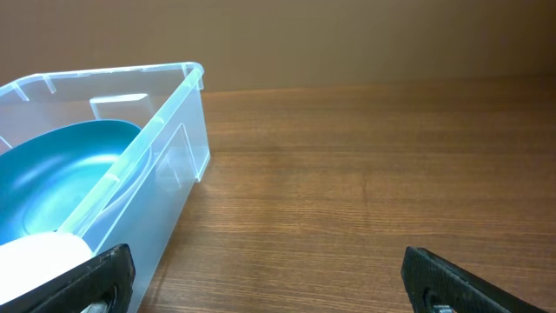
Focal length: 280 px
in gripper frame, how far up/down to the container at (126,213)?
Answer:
It's 6.0 cm down in the gripper's frame.
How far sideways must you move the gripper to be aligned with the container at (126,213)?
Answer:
About 11.6 cm to the left, I think.
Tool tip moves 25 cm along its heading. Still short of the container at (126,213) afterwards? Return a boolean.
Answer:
false
